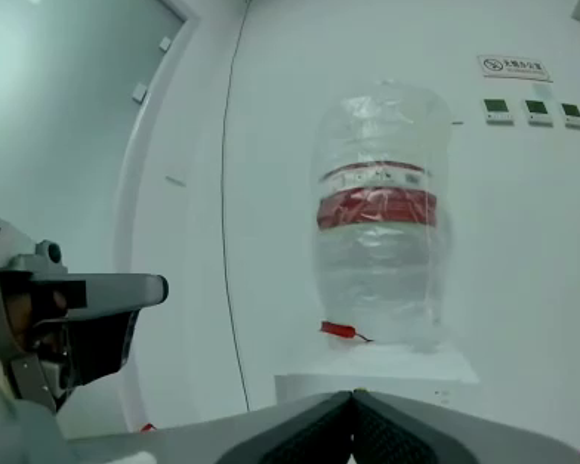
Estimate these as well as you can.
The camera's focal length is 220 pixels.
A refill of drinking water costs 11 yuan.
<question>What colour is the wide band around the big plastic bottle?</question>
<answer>Red</answer>
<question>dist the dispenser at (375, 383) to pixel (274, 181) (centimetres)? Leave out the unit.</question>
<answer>65.7</answer>
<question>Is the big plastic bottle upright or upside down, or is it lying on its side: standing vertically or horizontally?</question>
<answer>Standing vertically</answer>
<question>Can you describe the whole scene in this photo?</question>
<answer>A large clear water bottle wrapped in plastic sits on top of a white dispenser against a pale wall. A robotic gripper or arm shows at the left, with dark gripper fingers at the bottom edge. A sign and a row of small wall-mounted controls are at the upper right, and a glass panel is on the left.</answer>
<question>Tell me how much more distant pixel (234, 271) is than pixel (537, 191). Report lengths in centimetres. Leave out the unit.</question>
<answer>39.4</answer>
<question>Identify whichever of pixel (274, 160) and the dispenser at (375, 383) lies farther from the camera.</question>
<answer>pixel (274, 160)</answer>
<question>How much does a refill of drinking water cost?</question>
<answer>11 yuan</answer>
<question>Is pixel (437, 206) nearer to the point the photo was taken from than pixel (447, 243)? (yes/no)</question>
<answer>yes</answer>
